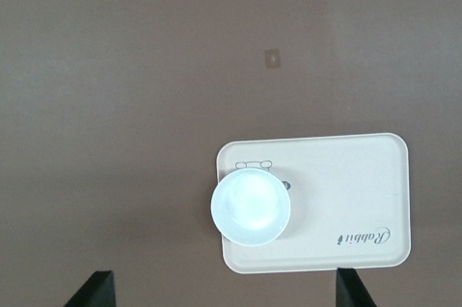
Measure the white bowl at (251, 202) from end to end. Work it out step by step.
True size ≈ 11.8 cm
Edges: (211, 207), (289, 207)
Size in the image = 289 - 211 = 78 px
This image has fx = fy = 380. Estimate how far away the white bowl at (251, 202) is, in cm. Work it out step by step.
Depth = focal length * true size / size in the image = 380 * 11.8 / 78 = 57.5 cm
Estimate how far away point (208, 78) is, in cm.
60.4
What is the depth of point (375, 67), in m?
0.594
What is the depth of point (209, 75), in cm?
60.4
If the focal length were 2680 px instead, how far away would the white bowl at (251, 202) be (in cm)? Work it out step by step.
Depth = focal length * true size / size in the image = 2680 * 11.8 / 78 = 405.4 cm
